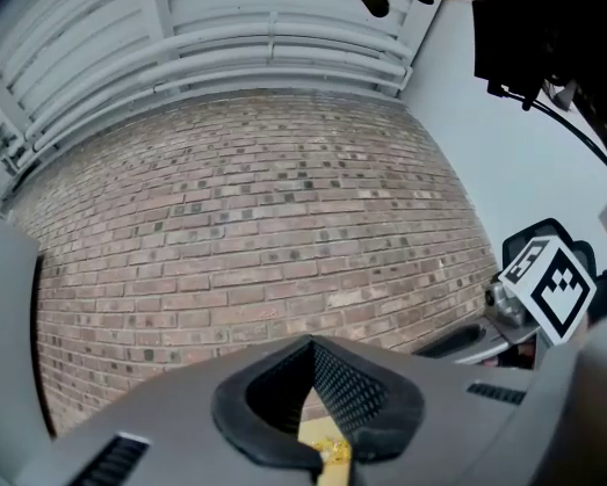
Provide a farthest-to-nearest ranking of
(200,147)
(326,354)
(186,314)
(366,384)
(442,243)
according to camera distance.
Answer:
(200,147) > (442,243) > (186,314) > (326,354) > (366,384)

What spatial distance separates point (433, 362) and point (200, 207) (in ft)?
2.551

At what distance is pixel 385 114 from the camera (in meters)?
1.104

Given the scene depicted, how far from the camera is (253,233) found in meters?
0.624

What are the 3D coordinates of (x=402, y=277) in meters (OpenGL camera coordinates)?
(0.384, -0.133, -0.618)

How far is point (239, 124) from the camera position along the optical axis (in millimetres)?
862

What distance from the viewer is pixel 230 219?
0.636m

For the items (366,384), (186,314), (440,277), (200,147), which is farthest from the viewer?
(200,147)

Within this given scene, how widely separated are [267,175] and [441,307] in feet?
3.057

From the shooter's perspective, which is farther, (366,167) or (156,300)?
(366,167)

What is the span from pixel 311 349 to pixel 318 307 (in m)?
0.483

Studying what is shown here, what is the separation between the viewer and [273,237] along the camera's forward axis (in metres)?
0.626

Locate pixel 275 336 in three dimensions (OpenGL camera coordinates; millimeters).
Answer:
(-89, -293, -502)

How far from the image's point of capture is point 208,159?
0.744 meters

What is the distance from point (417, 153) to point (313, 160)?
0.722m

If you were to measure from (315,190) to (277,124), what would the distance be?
510 millimetres

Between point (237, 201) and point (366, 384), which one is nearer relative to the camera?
point (366, 384)

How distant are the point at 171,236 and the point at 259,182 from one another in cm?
41.0

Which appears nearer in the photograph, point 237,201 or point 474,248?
point 237,201

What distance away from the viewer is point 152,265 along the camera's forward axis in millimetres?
538

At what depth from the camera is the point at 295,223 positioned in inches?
25.85

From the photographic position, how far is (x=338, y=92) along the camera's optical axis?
3.789ft

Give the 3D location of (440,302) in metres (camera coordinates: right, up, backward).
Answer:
(0.573, -0.244, -0.594)
